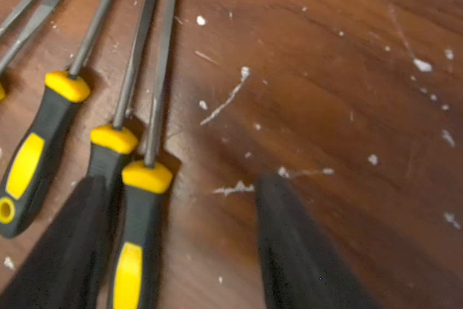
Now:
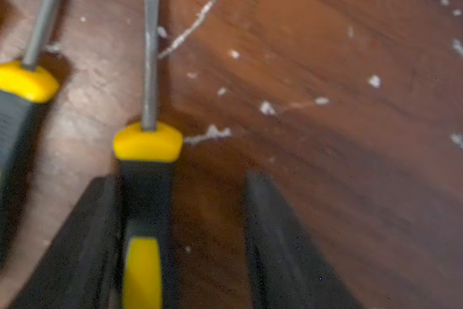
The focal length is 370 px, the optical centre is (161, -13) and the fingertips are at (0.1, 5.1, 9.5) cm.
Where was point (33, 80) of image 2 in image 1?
[121, 138]
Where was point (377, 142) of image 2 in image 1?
[376, 211]
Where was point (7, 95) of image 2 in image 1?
[104, 148]
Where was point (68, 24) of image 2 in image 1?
[139, 95]
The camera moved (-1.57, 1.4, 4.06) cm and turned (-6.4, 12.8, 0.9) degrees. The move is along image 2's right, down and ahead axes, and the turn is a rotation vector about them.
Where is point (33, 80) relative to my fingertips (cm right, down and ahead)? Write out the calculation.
Same point in image 1: (121, 138)
Lens distortion: small, but non-square pixels can throw off triangulation
Depth by eye ≈ 9.6 cm
Right of the camera = (x - centre x) * depth / focal length = (33 - 161) * 9.6 / 370 = -3.3 cm
Down from the camera = (y - centre y) * depth / focal length = (80 - (-13)) * 9.6 / 370 = 2.4 cm
From the fingertips = (right, down, depth) - fingertips = (-3.3, 2.4, 9.6) - (0.1, 5.1, 9.5) = (-3.4, -2.7, 0.1) cm
If I closed now, would that point be between the fingertips? no
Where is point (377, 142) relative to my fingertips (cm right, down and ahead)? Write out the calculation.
Same point in image 1: (376, 211)
Lens distortion: small
Corrected for the turn = (376, 211) rotated by (6.4, -12.8, -0.9) degrees = (271, 138)
Parallax in x = 271 - 377 = -106 px
Pixels from centre = 271 - 161 = 110 px
Depth = (focal length * move right - pixels from centre * move ahead) / parallax = (370 * (-1.57) - 110 * 4.06) / (-106) = (-580.9 - 446.6) / (-106) = -1027.5 / (-106) = 9.7 cm
Right of the camera ≈ 5.6 cm
Down from the camera ≈ 3.8 cm
From the fingertips = (right, down, depth) - fingertips = (5.6, 3.8, 9.7) - (0.1, 5.1, 9.5) = (5.5, -1.3, 0.2) cm
If I closed now, would that point be between the fingertips? no
